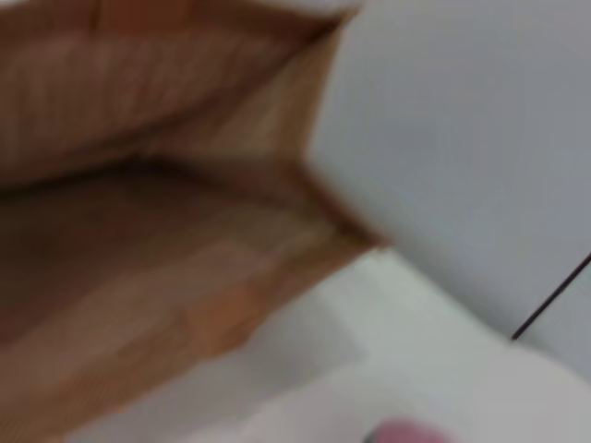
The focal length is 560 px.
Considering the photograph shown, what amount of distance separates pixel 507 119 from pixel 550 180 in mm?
51

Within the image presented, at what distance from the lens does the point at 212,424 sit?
317mm

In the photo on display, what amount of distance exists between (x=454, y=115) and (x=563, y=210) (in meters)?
0.100

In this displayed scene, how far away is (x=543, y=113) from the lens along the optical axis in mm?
369

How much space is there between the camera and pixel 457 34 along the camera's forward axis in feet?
1.265

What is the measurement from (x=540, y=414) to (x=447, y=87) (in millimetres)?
235

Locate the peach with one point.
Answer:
(406, 432)

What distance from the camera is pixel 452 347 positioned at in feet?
1.320

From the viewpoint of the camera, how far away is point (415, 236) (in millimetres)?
467

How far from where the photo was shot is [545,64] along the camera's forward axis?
35.6 cm

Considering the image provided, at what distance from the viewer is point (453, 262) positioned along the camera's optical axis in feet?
1.481

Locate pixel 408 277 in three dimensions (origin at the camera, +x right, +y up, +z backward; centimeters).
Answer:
(8.4, -4.3, -44.3)

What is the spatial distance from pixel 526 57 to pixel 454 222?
135 millimetres

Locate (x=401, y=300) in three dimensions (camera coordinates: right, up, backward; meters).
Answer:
(0.075, -0.059, -0.421)

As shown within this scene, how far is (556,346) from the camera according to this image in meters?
0.410
